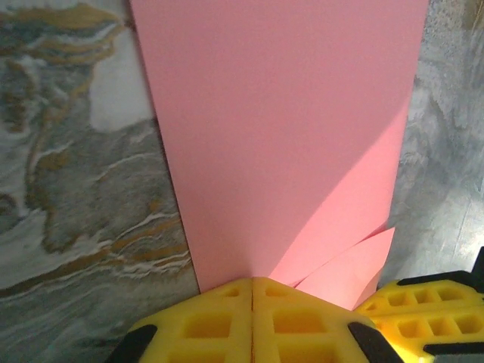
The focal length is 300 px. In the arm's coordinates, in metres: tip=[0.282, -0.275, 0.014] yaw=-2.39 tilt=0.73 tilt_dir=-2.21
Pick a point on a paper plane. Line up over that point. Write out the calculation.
Paper plane: at (287, 128)
Spot straight below the gripper: (247, 291)
Offset right in the image ≈ 0.014 m
Offset up in the image ≈ 0.050 m
Image right, in the arm's axes = (cos(yaw), sin(yaw)) = (cos(-2.39), sin(-2.39)) = (-0.731, -0.683)
Image up, in the arm's axes = (-sin(yaw), cos(yaw)) = (0.683, -0.731)
Move = offset right × image right + offset up × image up = 0.014 × (-0.731, -0.683) + 0.050 × (0.683, -0.731) = (0.024, -0.046) m
Target = tip + move = (0.282, -0.275) + (0.024, -0.046) = (0.306, -0.321) m
Length of the move = √(0.024² + (-0.046)²) = 0.052 m
Lined up already (within 0.02 m)? 0.052 ≥ 0.02, so no
